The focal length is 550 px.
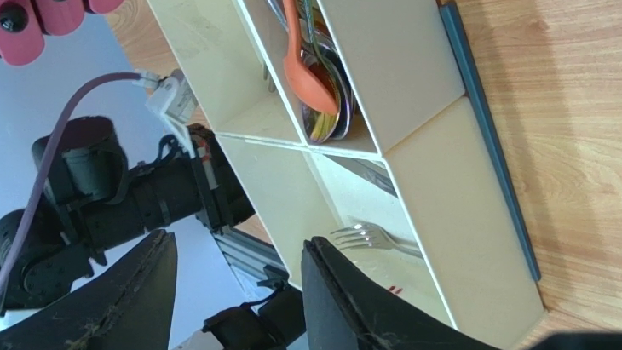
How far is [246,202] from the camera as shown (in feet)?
1.792

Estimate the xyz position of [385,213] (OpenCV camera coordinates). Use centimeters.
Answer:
(6.0, 3.2, 47.4)

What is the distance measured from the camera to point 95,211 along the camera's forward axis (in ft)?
1.512

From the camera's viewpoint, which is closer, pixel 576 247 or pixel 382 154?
pixel 382 154

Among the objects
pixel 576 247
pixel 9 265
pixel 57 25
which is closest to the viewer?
pixel 576 247

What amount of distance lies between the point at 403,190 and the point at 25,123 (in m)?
0.735

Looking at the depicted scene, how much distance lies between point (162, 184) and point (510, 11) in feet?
1.074

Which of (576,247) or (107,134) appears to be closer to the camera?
(576,247)

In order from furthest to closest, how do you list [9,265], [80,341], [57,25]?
[57,25], [9,265], [80,341]

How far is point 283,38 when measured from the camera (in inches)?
13.11

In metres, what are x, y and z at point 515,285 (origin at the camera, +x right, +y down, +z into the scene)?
(0.128, 0.070, 0.368)

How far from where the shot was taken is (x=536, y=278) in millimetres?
374

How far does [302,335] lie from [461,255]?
0.512 m

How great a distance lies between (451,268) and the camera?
331mm

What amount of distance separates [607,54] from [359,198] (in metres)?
0.266

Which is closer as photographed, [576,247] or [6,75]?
[576,247]

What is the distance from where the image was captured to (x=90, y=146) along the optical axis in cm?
42.3

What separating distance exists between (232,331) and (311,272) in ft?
1.982

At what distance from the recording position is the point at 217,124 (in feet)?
1.563

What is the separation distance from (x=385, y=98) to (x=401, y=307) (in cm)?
21.0

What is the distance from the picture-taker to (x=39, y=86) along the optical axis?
2.731 ft

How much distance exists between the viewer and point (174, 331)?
0.995 metres

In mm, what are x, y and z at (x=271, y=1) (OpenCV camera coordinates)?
(-21, -90, 283)
